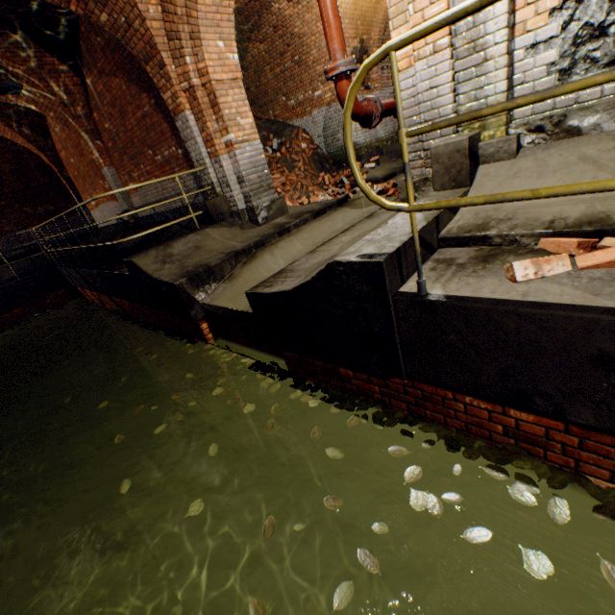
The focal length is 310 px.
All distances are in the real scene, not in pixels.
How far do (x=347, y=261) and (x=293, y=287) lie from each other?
68cm

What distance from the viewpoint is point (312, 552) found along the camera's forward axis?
16.5 ft

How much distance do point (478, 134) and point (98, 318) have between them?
39.6 feet

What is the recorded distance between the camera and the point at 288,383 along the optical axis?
4.28 m

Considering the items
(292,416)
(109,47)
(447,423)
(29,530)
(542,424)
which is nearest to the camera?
(542,424)

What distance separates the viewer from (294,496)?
18.1ft

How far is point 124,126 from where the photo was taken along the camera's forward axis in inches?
298

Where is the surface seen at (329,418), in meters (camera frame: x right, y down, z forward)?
(0.25, 1.31, 3.62)

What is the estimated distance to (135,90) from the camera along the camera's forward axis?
21.5 feet

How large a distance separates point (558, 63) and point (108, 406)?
13.6 meters

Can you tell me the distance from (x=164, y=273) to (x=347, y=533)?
4.93m

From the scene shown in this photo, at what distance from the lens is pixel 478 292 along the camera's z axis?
71.4 inches

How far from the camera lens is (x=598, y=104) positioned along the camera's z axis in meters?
2.52

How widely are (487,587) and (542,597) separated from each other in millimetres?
665

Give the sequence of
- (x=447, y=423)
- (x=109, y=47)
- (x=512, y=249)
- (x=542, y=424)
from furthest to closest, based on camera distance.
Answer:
1. (x=109, y=47)
2. (x=447, y=423)
3. (x=512, y=249)
4. (x=542, y=424)

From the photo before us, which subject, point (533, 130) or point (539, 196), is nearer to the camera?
point (539, 196)

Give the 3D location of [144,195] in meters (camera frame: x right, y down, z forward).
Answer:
(-4.64, -3.19, 8.77)

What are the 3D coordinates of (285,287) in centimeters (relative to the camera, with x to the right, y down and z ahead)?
(-20, -18, 280)

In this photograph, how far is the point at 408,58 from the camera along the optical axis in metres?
3.30

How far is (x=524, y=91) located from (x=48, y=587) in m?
11.4

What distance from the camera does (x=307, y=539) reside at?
5172mm

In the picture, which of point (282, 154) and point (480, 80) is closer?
point (480, 80)

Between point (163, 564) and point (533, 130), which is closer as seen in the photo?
point (533, 130)
